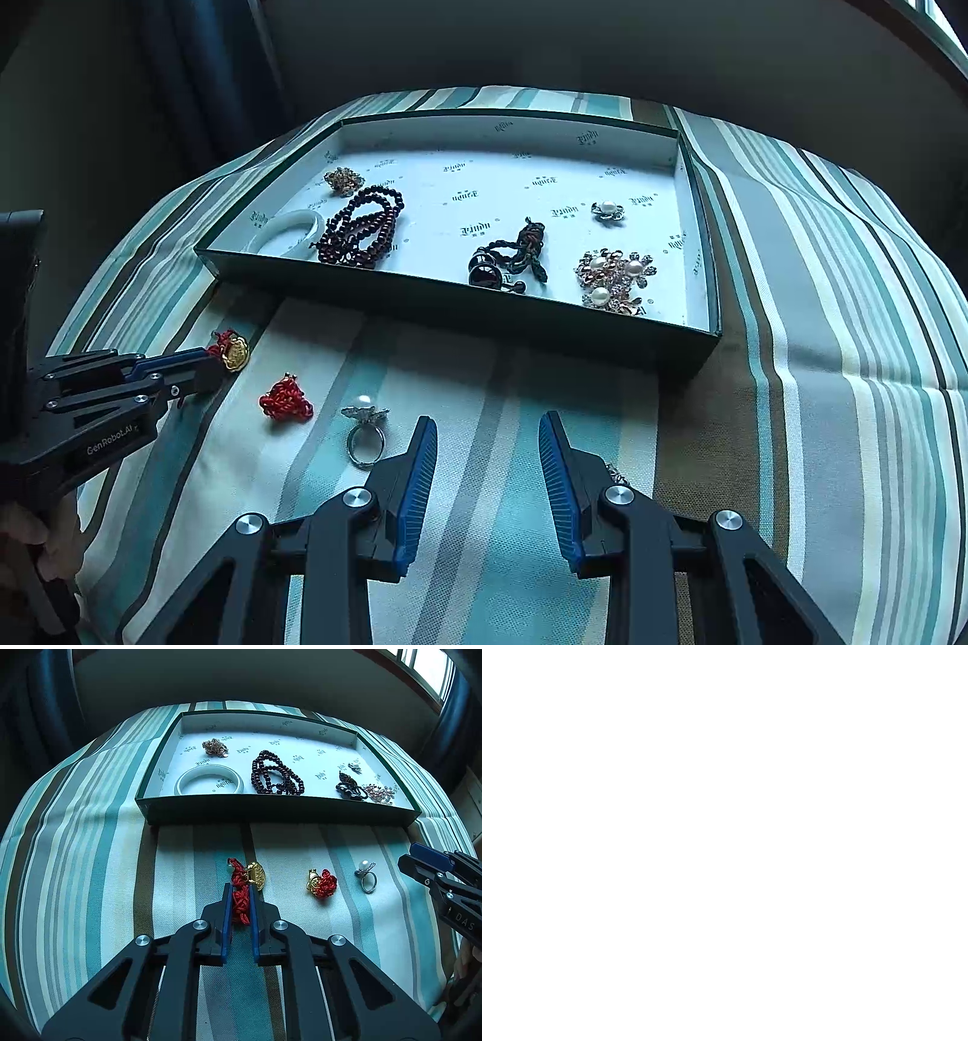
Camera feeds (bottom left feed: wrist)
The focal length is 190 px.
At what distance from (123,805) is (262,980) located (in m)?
0.20

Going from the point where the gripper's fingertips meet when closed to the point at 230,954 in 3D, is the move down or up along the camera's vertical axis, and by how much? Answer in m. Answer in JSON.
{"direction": "down", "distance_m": 0.038}

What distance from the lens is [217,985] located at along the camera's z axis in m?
0.10

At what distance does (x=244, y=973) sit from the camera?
10.0 cm

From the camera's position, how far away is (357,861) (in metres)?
0.15

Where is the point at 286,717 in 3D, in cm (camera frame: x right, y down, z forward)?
(7.7, -21.2, 25.2)

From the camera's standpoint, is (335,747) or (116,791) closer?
(116,791)

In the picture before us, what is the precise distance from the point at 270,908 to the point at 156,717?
48.8cm

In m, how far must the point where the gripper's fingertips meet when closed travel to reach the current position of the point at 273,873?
0.03

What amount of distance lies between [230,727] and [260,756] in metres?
0.13

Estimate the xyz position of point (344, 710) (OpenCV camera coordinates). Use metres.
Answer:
(0.419, -0.543, 0.513)

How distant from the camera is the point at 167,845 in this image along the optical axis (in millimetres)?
148

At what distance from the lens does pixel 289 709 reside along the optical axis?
16.21 inches

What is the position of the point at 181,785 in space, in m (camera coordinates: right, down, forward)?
(-0.060, -0.059, 0.174)

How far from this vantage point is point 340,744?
279 mm

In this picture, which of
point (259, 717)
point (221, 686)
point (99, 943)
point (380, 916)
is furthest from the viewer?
point (221, 686)

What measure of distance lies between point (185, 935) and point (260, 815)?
0.11 meters

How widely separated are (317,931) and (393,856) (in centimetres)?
13.2

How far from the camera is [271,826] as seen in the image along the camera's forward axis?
16.4 centimetres

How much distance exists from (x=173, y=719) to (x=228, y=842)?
1.207ft

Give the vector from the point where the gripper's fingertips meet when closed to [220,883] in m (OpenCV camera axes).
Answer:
(-0.015, -0.006, 0.003)

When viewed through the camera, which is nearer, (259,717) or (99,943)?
(99,943)

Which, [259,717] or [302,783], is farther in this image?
[259,717]

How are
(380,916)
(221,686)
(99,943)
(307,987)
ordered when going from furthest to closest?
(221,686) → (380,916) → (99,943) → (307,987)

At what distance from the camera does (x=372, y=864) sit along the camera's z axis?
0.439 feet

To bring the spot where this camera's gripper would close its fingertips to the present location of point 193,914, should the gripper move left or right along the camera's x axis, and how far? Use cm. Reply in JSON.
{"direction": "left", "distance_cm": 3.3}

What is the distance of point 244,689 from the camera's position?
48.0 cm
